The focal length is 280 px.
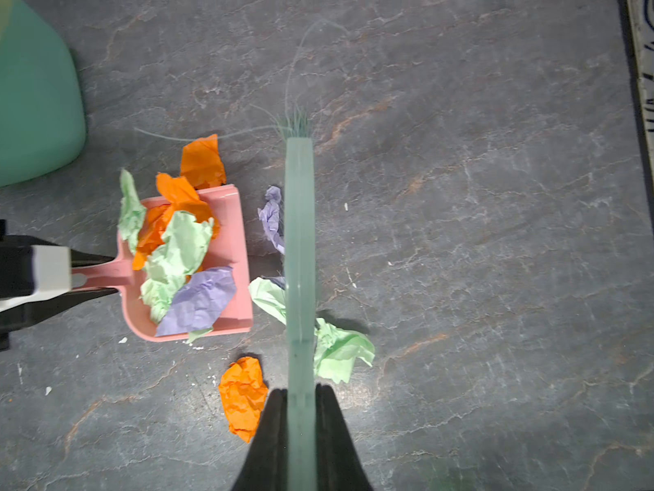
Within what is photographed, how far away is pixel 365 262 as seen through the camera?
0.335 m

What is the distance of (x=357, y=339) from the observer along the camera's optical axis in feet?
1.048

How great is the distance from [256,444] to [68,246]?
1.363 feet

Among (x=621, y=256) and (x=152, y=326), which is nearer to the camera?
(x=152, y=326)

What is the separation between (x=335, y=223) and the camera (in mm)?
337

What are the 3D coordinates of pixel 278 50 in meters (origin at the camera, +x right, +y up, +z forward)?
(-0.063, 0.233, 0.345)

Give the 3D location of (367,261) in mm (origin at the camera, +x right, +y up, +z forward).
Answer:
(46, -18, 336)

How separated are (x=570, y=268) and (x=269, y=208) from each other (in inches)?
13.83

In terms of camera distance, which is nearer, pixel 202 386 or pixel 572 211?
pixel 202 386

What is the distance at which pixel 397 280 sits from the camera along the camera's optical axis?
335mm

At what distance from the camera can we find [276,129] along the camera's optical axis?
0.340 metres

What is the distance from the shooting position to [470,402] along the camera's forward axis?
33.1 cm

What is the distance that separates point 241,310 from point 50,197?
298 millimetres

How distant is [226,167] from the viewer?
0.336 m

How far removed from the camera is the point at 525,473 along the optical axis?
1.080 ft

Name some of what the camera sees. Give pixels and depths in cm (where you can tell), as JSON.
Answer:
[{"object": "lilac wad", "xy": [272, 216], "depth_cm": 33.3}, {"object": "pale green brush", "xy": [299, 238]}]

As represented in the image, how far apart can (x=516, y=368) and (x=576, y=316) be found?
85 mm

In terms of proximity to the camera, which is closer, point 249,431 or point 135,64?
point 249,431
